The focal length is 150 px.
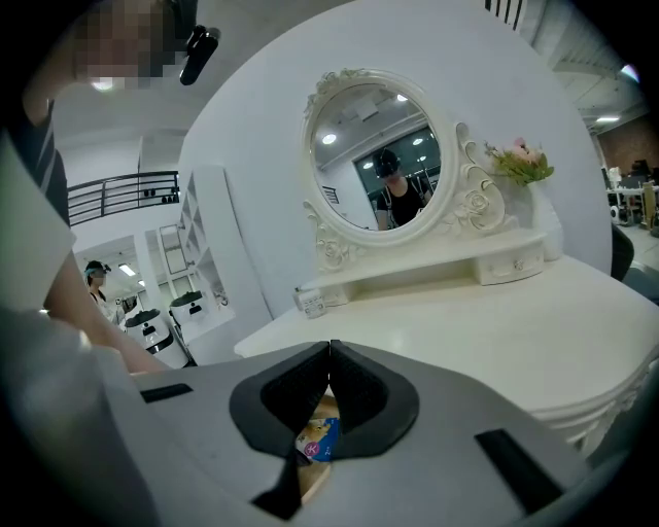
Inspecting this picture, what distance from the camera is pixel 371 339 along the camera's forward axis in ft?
0.949

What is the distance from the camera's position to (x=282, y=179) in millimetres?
687

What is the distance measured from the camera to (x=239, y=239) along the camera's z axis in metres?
1.008

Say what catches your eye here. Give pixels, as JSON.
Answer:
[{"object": "oval mirror", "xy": [376, 154]}, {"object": "packet", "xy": [319, 437]}]

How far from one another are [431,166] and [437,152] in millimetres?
44

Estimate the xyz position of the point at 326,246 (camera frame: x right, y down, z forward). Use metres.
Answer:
(-0.014, -0.071, 0.603)

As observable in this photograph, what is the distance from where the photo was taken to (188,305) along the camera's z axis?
154.7cm

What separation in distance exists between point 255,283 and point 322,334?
84.3 cm

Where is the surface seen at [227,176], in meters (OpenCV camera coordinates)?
(-0.793, -0.678, 0.974)

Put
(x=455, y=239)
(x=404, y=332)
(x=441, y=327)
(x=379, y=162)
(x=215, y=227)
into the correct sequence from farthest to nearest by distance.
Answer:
1. (x=215, y=227)
2. (x=379, y=162)
3. (x=455, y=239)
4. (x=404, y=332)
5. (x=441, y=327)

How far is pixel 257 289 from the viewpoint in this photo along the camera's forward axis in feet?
3.442

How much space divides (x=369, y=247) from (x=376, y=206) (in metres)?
0.141

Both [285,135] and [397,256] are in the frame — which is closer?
[397,256]

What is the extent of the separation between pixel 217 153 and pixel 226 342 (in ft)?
4.894

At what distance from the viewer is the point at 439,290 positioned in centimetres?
35.6

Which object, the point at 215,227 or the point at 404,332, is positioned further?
the point at 215,227

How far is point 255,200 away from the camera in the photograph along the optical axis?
0.840m

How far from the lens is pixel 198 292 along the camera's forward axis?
1.677 metres
